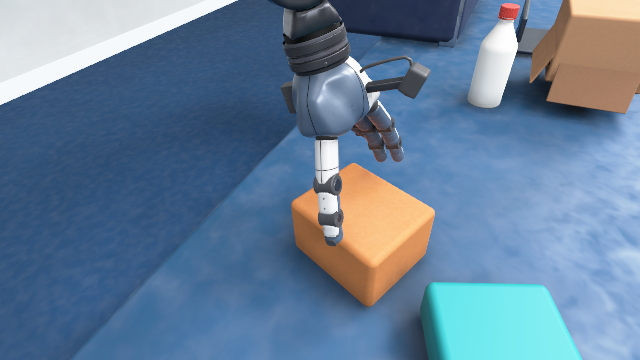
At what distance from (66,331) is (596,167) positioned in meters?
1.548

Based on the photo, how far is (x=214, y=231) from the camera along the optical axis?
538 millimetres

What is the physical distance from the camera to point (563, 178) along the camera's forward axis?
599 mm

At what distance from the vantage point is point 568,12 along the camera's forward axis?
2.190 ft

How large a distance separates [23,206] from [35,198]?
59mm

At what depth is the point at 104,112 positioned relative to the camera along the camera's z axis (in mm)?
2353

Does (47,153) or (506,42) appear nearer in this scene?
(506,42)

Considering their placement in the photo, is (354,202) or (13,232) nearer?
(354,202)

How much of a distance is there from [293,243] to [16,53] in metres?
3.449

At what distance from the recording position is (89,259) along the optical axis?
143.8 cm

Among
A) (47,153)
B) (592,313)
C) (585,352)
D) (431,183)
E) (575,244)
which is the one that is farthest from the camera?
(47,153)

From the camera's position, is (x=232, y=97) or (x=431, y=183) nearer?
(x=431, y=183)

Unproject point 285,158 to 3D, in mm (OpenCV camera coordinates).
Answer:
(-64, -40, 669)

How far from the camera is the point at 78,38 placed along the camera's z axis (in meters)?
3.196

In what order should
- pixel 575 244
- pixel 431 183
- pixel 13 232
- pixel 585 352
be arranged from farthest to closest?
pixel 13 232, pixel 431 183, pixel 575 244, pixel 585 352

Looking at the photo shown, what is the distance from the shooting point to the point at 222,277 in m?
0.475

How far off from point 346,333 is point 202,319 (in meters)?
0.172

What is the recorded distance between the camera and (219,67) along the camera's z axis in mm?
2842

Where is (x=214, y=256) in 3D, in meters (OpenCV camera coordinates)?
(-0.147, 0.107, 0.502)

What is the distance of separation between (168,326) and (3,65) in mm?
3404

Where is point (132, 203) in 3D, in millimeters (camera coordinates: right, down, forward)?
(-875, 110, 1679)

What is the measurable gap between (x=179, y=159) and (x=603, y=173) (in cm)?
181.0

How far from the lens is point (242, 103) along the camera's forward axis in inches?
93.62
